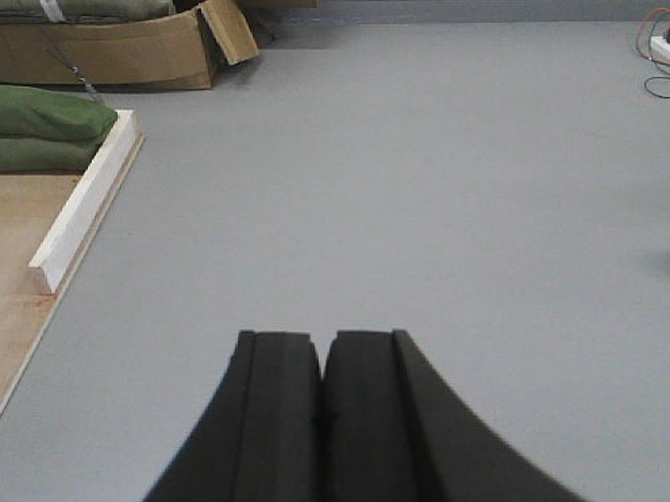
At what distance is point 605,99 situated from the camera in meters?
2.085

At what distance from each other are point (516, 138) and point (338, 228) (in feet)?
2.147

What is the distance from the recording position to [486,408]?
1.208 metres

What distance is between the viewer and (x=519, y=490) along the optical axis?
0.093 metres

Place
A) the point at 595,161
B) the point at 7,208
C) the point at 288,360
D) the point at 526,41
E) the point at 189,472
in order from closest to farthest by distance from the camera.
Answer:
the point at 189,472 < the point at 288,360 < the point at 7,208 < the point at 595,161 < the point at 526,41

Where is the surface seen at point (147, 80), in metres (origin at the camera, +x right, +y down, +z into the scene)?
(-0.605, -0.553, 2.121)

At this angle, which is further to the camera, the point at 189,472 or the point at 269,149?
the point at 269,149

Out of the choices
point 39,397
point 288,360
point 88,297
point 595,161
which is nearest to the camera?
point 288,360

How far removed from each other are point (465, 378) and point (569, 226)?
551mm

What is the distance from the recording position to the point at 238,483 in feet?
0.323

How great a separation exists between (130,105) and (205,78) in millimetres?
259

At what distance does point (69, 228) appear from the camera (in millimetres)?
1493

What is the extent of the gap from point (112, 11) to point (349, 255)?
1.093m

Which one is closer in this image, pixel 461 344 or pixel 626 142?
pixel 461 344

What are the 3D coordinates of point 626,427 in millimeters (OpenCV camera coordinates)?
(495, 299, 1182)

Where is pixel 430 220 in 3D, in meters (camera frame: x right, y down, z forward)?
(0.230, -0.074, 1.621)

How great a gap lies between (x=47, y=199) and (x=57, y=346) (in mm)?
510

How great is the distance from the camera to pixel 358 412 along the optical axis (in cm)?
12.0

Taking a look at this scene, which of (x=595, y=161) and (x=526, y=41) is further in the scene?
(x=526, y=41)

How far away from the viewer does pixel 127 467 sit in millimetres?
1132

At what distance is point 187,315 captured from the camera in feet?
4.570

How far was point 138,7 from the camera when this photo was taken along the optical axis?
1.948 m

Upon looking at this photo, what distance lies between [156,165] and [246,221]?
0.382 m
